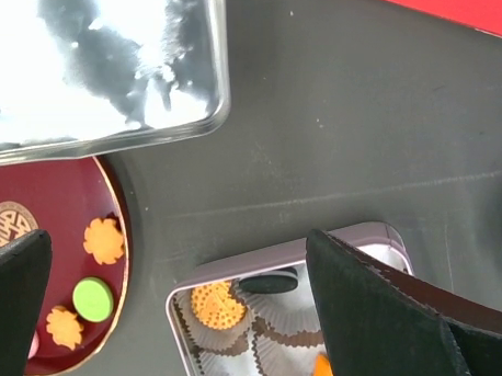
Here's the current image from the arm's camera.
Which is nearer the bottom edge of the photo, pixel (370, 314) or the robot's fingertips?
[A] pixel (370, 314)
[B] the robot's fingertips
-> [A] pixel (370, 314)
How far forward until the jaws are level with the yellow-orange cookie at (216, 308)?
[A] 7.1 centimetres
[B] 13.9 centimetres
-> [A] 7.1 centimetres
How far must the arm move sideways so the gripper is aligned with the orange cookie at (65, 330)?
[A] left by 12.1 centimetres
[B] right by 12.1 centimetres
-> [A] left by 12.1 centimetres
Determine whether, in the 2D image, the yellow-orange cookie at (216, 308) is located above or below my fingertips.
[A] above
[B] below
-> [B] below
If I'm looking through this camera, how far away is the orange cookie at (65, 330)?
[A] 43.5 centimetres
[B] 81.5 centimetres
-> [A] 43.5 centimetres
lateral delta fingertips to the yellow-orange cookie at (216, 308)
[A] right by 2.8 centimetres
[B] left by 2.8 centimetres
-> [A] right by 2.8 centimetres
